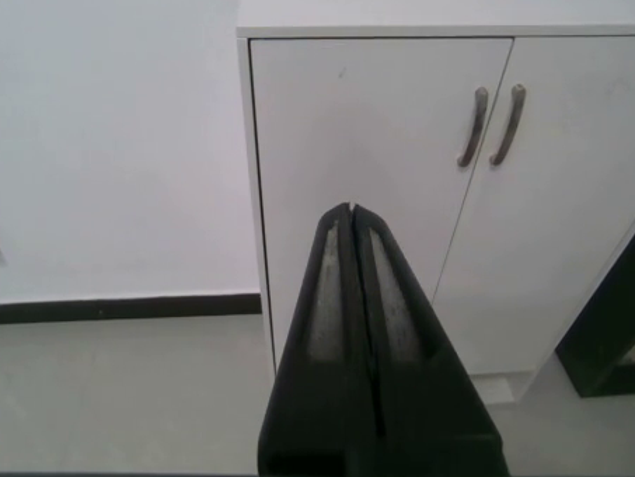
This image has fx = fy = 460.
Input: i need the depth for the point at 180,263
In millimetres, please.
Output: about 903mm
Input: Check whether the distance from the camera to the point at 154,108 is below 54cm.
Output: no
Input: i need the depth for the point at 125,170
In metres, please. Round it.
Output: about 0.74m
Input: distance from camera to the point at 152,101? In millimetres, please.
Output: about 666mm
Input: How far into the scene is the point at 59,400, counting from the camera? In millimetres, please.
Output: about 877mm
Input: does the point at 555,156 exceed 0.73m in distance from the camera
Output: no
